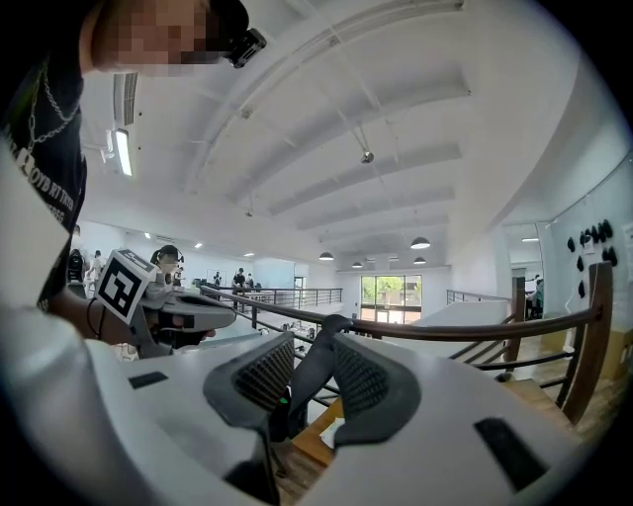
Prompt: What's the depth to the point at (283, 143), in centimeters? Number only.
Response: 228.6

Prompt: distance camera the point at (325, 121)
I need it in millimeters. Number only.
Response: 1858

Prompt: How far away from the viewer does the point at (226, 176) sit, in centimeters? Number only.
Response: 290.1

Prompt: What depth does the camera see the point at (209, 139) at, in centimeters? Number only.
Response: 172.7

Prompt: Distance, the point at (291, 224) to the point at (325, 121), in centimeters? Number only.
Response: 405.8

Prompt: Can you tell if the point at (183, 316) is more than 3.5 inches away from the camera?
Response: yes

